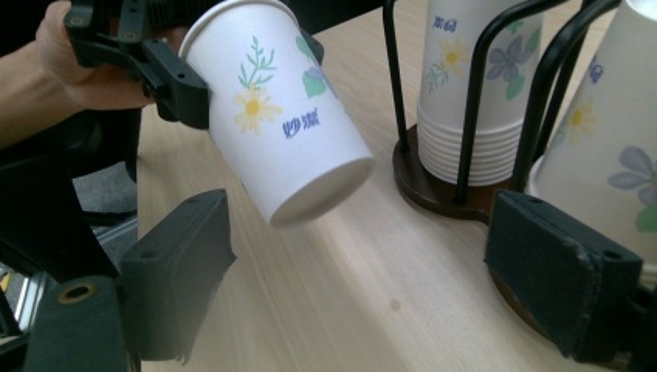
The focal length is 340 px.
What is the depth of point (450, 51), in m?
0.17
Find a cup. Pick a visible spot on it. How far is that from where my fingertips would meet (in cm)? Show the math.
Where the fingertips would meet: at (354, 205), depth ≈ 11.2 cm
Cup: at (284, 130), depth ≈ 12.3 cm
Forward = object depth - fingertip depth = 12.3 - 11.2 = 1.1 cm
Right of the fingertips ≈ -2.5 cm
Down from the fingertips ≈ -2.6 cm
Total distance = √(forward² + right² + down²) = √(1.1² + (-2.5)² + (-2.6)²) = 3.8 cm
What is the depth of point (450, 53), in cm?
17.4
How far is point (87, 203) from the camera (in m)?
1.35
